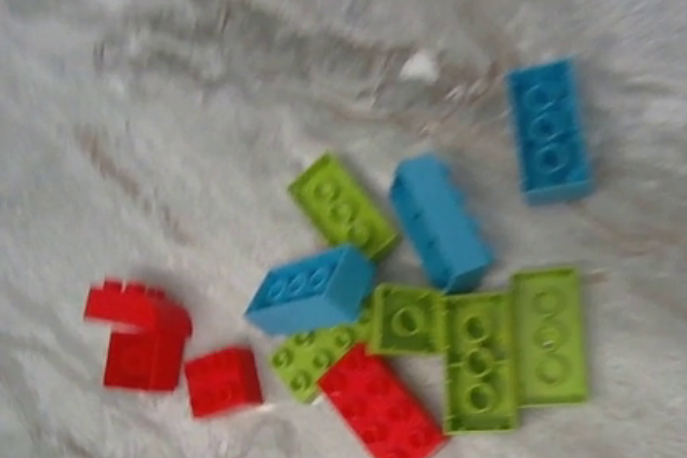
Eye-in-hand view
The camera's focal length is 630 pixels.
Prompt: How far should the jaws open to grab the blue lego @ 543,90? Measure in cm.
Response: roughly 3.0 cm

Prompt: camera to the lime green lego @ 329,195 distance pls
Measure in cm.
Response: roughly 33.3 cm

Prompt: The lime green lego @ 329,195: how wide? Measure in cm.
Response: roughly 3.2 cm

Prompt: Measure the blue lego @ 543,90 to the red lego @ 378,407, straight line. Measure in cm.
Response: roughly 17.0 cm

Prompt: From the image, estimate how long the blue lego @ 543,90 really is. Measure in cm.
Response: roughly 6.6 cm

